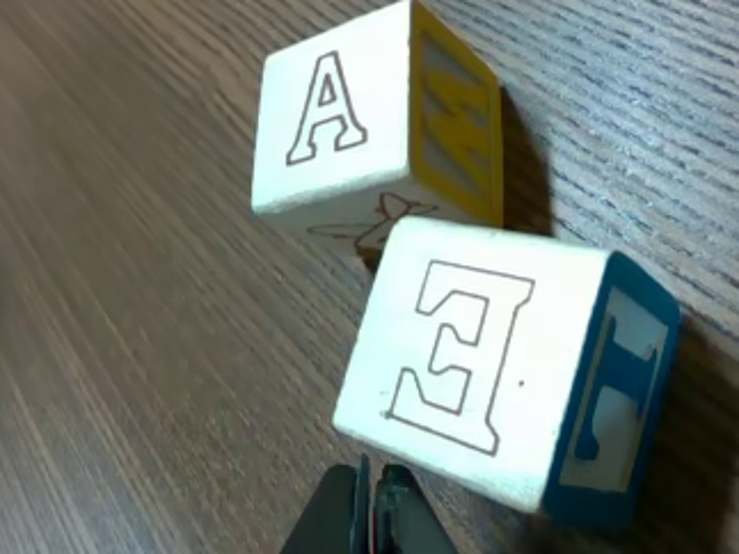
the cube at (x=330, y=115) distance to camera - 112 millimetres
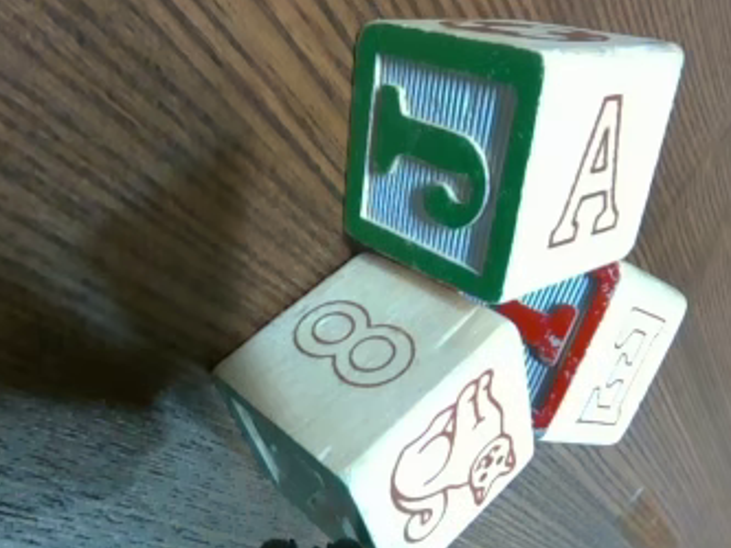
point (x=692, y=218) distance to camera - 192 millimetres
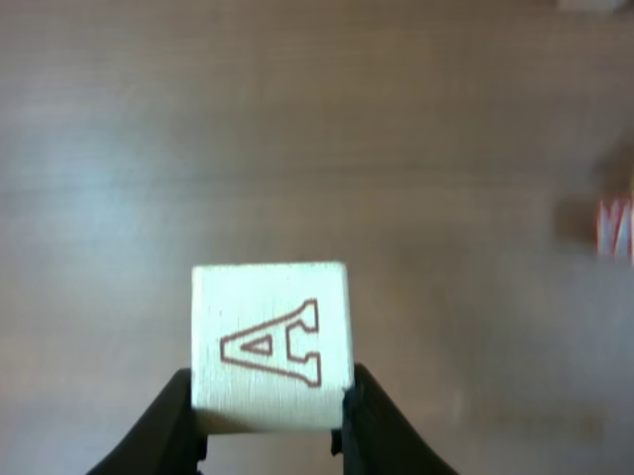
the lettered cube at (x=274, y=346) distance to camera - 85 millimetres
